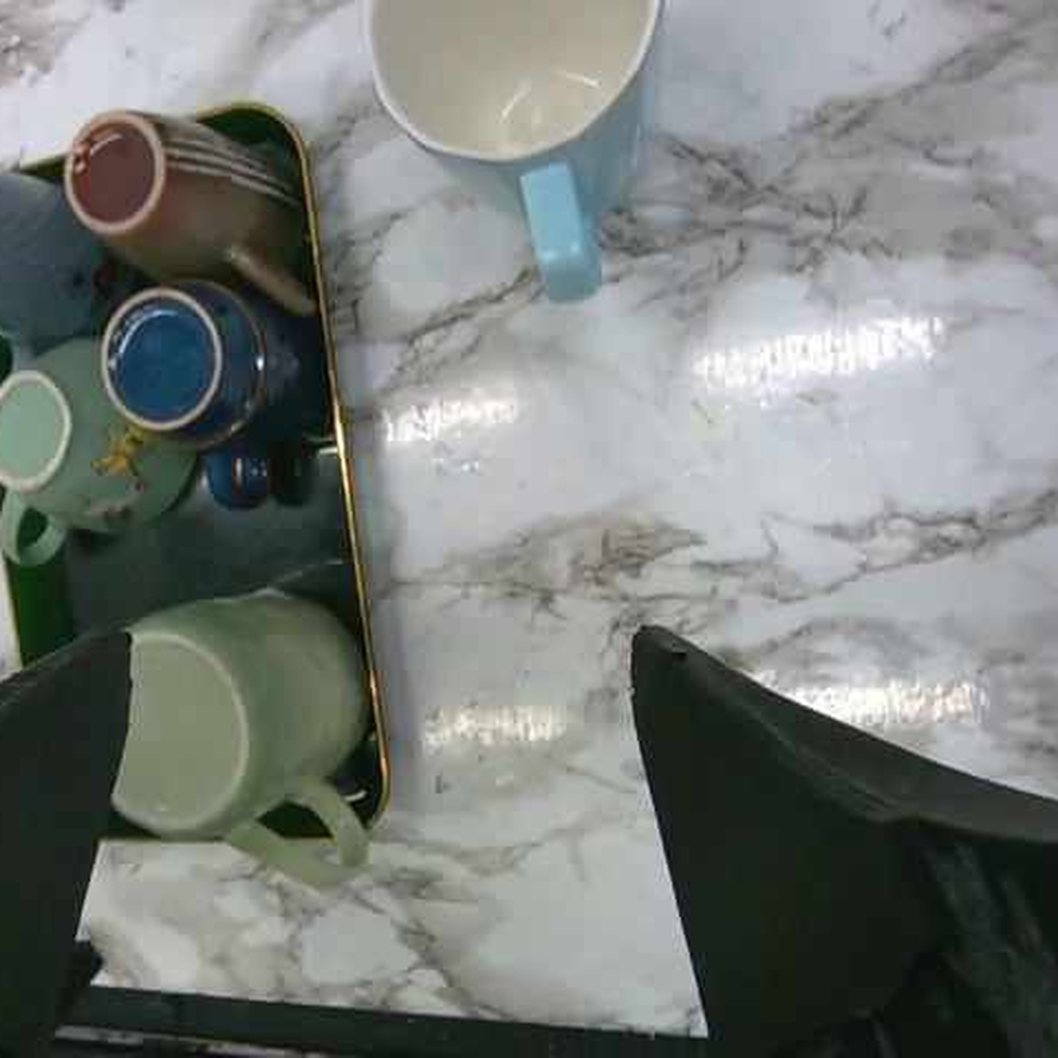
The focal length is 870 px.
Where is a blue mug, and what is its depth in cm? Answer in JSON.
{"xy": [214, 369], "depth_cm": 30.2}
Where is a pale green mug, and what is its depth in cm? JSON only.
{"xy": [71, 461], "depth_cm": 34.9}
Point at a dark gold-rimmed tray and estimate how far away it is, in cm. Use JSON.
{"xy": [292, 545], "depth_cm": 39.0}
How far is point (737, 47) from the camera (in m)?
0.319
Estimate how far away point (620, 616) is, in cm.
35.1
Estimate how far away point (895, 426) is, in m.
0.315
